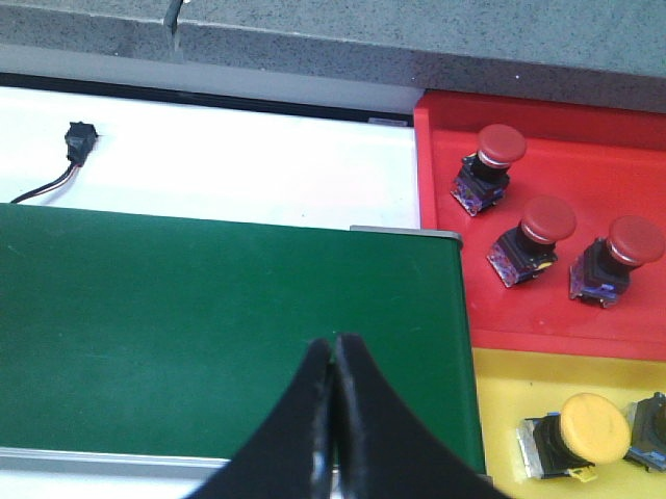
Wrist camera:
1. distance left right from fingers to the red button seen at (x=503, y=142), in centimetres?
right by 13 cm
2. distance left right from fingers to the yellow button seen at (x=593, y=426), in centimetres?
right by 14 cm
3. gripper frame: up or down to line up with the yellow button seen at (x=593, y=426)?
down
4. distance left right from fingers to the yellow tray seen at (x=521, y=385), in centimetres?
right by 13 cm
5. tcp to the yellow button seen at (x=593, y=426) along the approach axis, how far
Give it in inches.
5 in
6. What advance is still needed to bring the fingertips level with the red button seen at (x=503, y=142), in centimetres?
30 cm
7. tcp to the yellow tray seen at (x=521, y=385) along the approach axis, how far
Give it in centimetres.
21 cm
